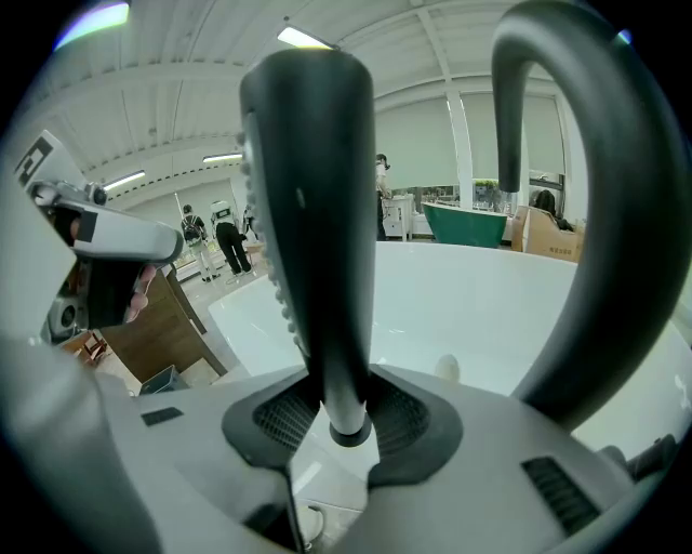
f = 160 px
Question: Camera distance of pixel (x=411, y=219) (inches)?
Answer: 105.7in

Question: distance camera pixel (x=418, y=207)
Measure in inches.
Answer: 107.8in

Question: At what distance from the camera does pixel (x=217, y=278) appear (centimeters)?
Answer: 263.2cm

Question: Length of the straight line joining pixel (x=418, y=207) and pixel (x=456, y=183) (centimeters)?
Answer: 78.7cm

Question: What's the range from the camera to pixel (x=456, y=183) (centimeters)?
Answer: 214.7cm

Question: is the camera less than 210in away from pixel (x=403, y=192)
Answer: yes

